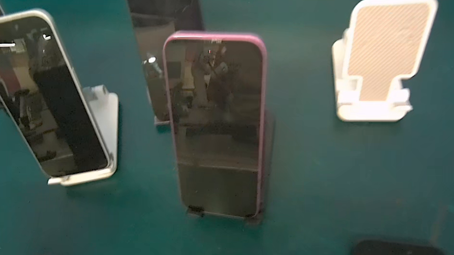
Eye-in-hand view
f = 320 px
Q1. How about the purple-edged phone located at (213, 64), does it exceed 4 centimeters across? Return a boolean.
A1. True

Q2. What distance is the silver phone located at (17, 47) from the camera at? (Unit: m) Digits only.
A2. 0.271

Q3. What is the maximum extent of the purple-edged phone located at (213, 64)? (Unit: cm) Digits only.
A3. 14.5

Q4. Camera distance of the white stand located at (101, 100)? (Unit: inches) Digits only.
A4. 15.5

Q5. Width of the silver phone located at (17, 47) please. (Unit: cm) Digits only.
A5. 7.1

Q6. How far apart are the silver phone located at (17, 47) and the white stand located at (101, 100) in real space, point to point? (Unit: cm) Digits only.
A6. 12.6

